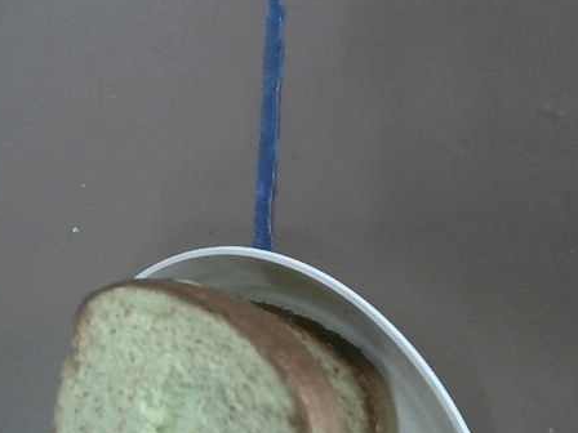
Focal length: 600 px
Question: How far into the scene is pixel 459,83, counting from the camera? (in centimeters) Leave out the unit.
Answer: 21.2

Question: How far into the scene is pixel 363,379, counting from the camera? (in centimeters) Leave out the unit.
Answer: 19.9

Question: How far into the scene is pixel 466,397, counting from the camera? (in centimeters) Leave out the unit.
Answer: 20.1

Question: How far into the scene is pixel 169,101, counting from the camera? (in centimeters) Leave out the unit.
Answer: 29.0

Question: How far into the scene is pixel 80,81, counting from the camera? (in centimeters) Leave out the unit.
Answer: 33.0

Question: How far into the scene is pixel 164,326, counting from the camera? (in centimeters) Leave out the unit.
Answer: 17.0

